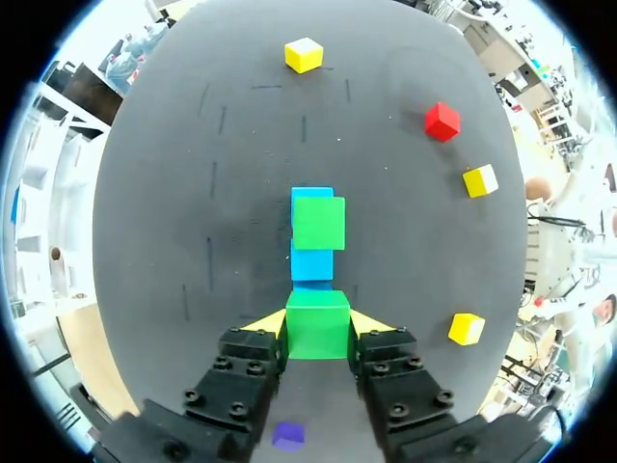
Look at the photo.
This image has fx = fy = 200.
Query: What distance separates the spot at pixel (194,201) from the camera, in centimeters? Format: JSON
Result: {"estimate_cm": 16.3}
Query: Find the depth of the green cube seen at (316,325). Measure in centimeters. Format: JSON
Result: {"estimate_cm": 9.1}
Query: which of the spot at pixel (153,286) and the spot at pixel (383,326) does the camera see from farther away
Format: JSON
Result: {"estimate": "spot at pixel (153,286)"}
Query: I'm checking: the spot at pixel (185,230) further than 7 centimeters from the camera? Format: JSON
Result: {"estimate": true}
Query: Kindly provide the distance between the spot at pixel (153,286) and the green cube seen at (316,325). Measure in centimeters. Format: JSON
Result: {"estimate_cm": 18.4}
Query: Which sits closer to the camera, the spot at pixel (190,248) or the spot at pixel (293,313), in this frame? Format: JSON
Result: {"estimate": "spot at pixel (293,313)"}
